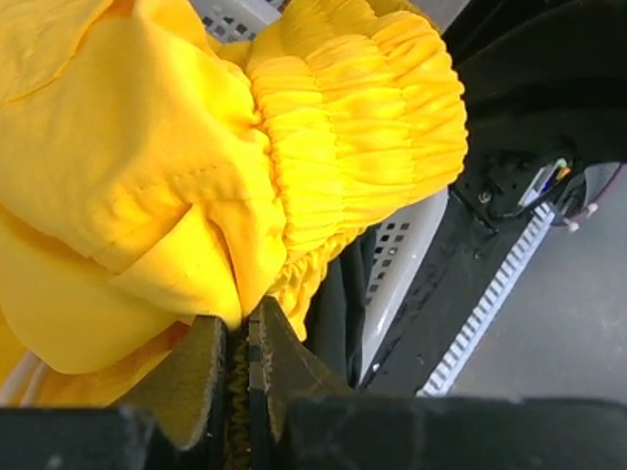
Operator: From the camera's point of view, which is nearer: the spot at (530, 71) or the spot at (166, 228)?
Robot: spot at (166, 228)
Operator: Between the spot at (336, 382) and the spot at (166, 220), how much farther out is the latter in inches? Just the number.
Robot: 1.4
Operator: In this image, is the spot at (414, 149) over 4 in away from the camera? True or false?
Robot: True
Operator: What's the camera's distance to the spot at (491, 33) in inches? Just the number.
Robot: 8.6
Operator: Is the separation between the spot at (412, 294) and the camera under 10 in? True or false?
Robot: False
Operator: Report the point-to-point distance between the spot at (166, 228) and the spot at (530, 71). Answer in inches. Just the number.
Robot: 4.9
